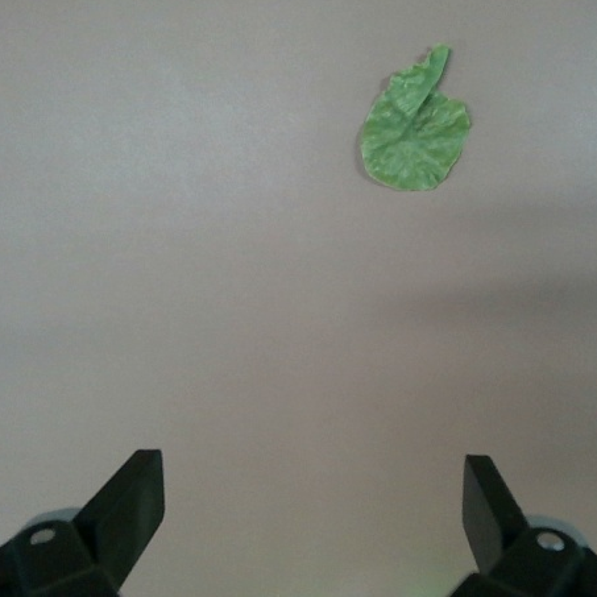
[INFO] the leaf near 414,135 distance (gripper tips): 0.436 m
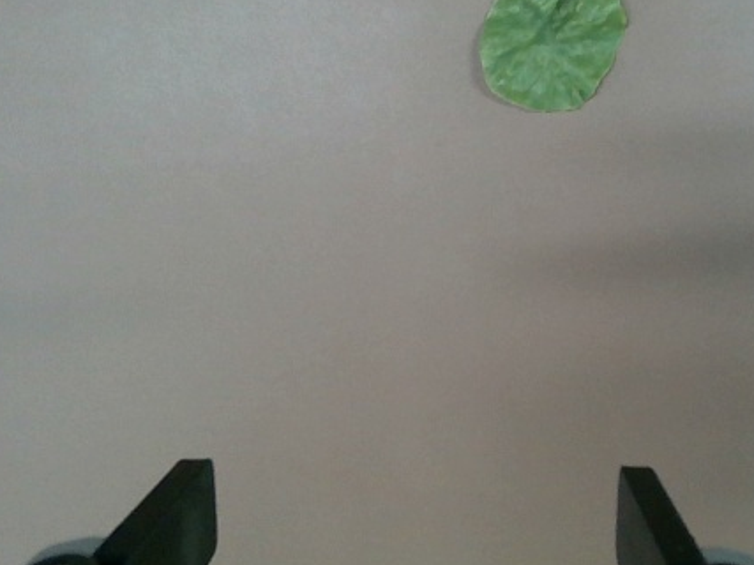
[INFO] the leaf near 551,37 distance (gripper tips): 0.432 m
